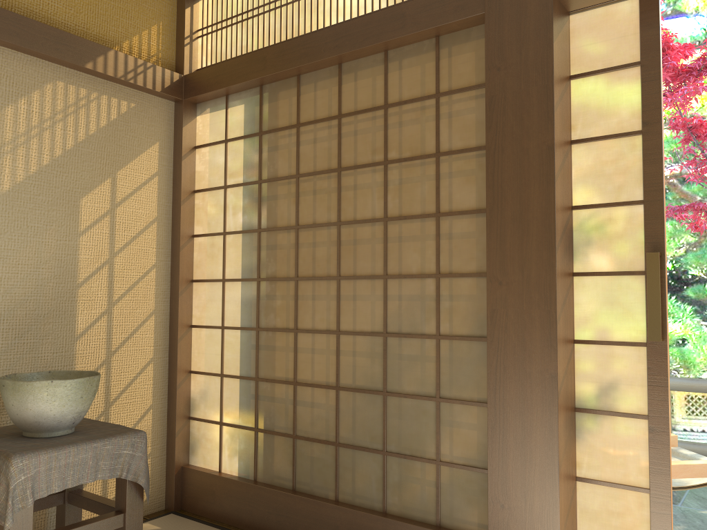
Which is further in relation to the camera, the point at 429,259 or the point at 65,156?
the point at 65,156

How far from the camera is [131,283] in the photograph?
3170 mm

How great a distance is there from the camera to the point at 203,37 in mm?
3450

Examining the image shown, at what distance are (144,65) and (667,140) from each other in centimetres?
663

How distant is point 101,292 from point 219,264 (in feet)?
1.96

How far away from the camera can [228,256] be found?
3.24 meters

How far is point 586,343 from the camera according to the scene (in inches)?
88.3

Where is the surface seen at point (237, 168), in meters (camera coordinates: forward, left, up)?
(3.23, 0.61, 0.51)

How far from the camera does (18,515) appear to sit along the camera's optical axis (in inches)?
81.0

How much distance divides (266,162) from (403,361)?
4.12ft

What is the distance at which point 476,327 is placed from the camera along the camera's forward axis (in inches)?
94.1

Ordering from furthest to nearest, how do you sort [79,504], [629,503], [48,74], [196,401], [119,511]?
1. [196,401]
2. [48,74]
3. [79,504]
4. [119,511]
5. [629,503]

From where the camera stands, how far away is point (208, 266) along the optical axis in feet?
10.9

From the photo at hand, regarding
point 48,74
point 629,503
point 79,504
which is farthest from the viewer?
point 48,74

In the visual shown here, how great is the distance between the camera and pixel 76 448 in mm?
2213

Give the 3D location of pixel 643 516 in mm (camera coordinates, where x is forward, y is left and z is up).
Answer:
(2110, -998, -867)

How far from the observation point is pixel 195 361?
3352 millimetres

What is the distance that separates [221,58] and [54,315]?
63.1 inches

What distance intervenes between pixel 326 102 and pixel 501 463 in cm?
176

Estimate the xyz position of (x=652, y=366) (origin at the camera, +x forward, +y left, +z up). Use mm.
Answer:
(2105, -1029, -348)

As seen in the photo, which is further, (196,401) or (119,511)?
(196,401)

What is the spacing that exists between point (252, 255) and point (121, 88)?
3.60 feet

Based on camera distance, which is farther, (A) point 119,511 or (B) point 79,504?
(B) point 79,504
